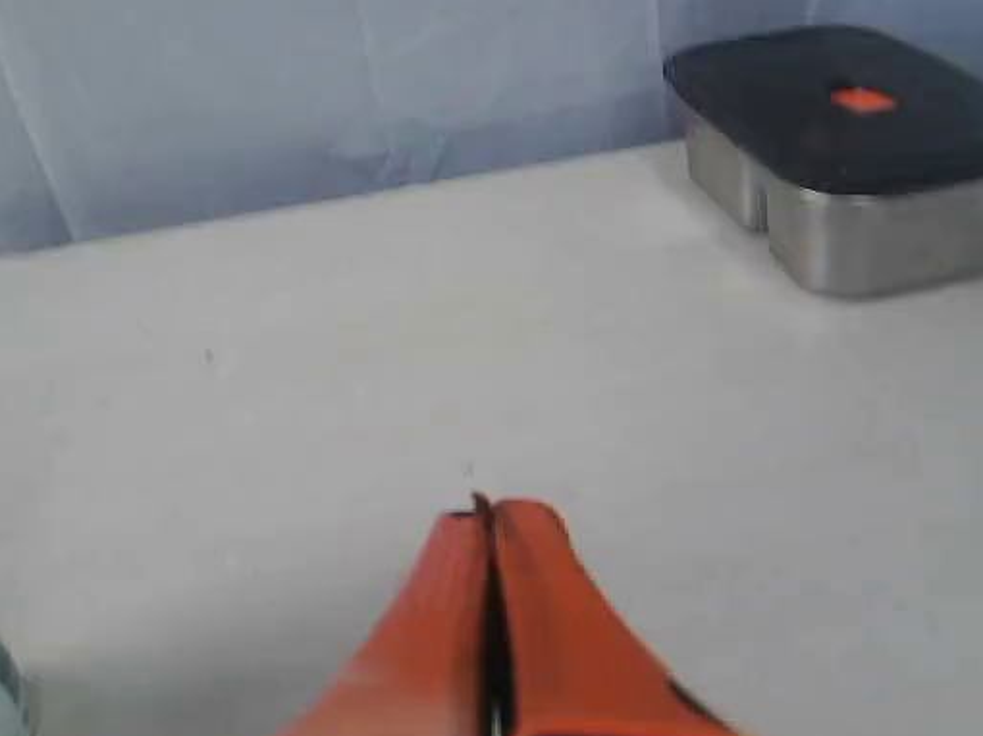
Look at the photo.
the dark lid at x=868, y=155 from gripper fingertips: 422 mm
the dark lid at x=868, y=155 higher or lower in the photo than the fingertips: higher
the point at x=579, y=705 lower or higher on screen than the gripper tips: lower
